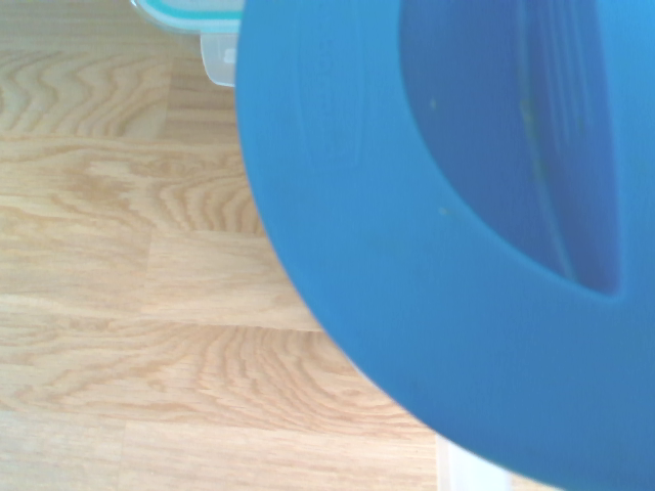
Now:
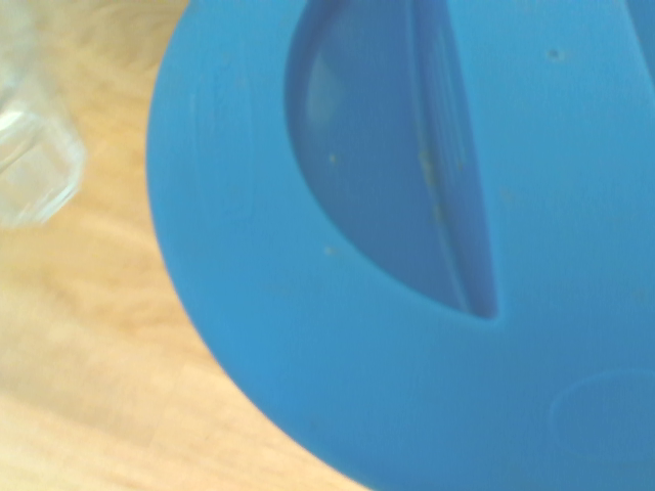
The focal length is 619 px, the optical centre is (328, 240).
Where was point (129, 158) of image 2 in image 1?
[4, 223]
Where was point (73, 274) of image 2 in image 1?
out of view
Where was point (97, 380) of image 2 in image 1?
[39, 474]
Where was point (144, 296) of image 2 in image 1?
[63, 368]
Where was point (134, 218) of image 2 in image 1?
[28, 287]
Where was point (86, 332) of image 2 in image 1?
[13, 427]
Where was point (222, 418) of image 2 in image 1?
[185, 476]
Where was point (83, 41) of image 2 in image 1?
out of view
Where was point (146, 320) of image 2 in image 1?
[73, 394]
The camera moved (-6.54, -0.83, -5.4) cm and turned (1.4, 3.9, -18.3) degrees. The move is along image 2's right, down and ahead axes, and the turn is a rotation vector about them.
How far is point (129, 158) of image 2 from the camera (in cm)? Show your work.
Same point in image 1: (4, 223)
Lens distortion: small
Without the rotation = (4, 223) rotated by (-1.4, -3.9, 18.3) degrees = (-30, 126)
Parallax in x = -30 - 129 = -159 px
Pixels from centre = -30 - 328 = -358 px
Depth = (focal length * move right - pixels from centre * move ahead) / parallax = (619 * (-6.54) - (-358) * (-5.4)) / (-159) = (-4048.26 - 1933.2) / (-159) = -5981.46 / (-159) = 37.6 cm
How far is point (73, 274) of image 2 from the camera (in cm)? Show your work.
Same point in image 1: out of view, so can't triangulate
Depth ~ 36.3 cm
